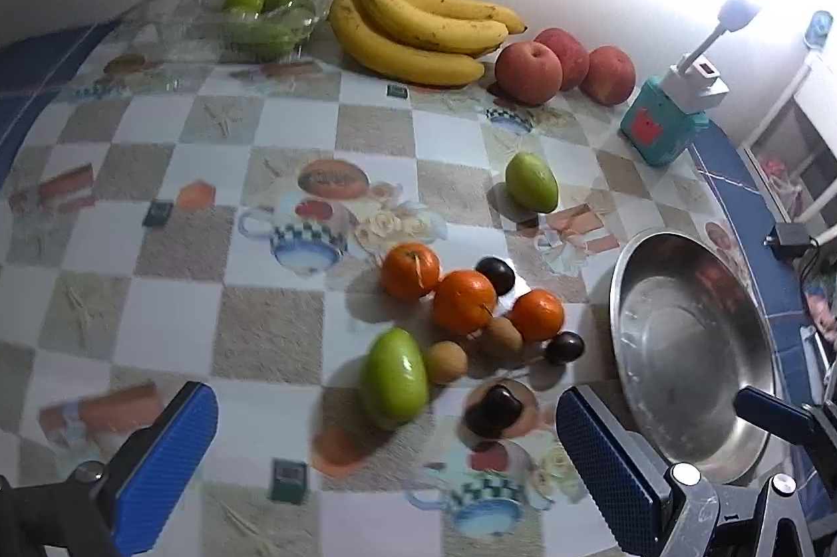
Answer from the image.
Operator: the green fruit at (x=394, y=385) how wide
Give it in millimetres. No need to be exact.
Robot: 38 millimeters
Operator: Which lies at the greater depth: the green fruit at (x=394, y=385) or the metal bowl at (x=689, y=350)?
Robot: The metal bowl
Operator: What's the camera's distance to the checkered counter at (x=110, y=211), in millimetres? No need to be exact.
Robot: 260 millimeters
